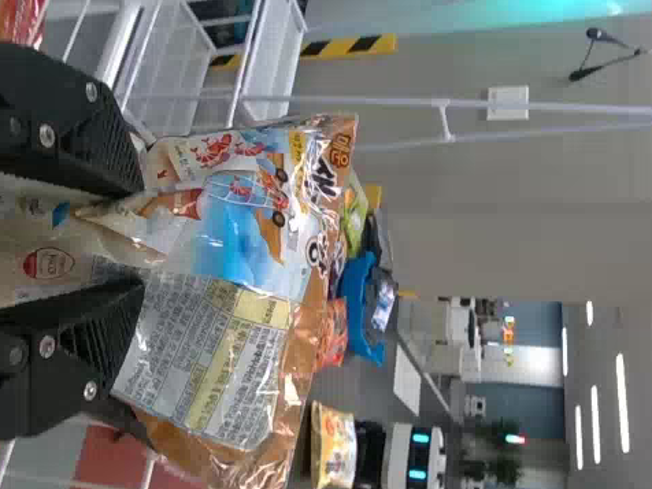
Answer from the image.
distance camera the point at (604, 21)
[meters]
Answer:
About 1.590 m from the camera.
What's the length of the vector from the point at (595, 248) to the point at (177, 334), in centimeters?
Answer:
They're about 169.8 cm apart.
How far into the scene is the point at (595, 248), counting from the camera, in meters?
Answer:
Its depth is about 1.640 m.
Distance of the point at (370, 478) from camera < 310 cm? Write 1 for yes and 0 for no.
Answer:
0
